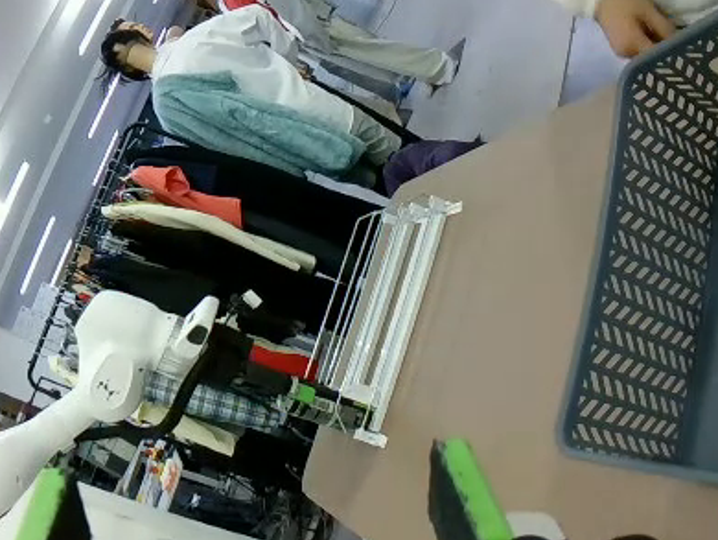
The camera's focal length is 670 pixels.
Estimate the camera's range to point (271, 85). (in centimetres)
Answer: Approximately 164.1 centimetres.
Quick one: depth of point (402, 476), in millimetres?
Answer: About 838 millimetres from the camera.
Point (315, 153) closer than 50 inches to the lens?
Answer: No.
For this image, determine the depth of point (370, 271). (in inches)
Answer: Close to 46.8 inches.
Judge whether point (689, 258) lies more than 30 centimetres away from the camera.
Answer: Yes.
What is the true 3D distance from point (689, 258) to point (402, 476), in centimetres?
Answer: They're about 48.9 centimetres apart.
